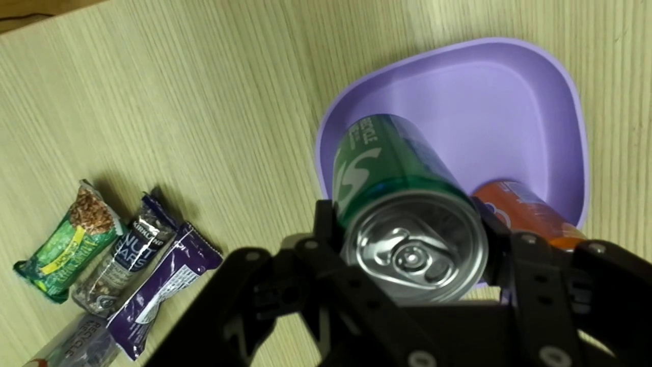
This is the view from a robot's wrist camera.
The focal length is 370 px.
[request] Can you tell me whether the surface at x=585, y=175 or the surface at x=626, y=243 is closer to the camera?
(a) the surface at x=585, y=175 (b) the surface at x=626, y=243
[reply] a
[request] Give me the range from the camera to the surface at x=256, y=235.
(a) 33.1 centimeters (b) 23.3 centimeters (c) 47.0 centimeters
[reply] a
[request] the depth at the surface at x=155, y=197?
(a) 113.3 centimeters (b) 31.9 centimeters (c) 60.2 centimeters
[reply] b
[request] Find the depth of the surface at x=264, y=139.
(a) 135.4 centimeters (b) 30.0 centimeters (c) 63.8 centimeters
[reply] b
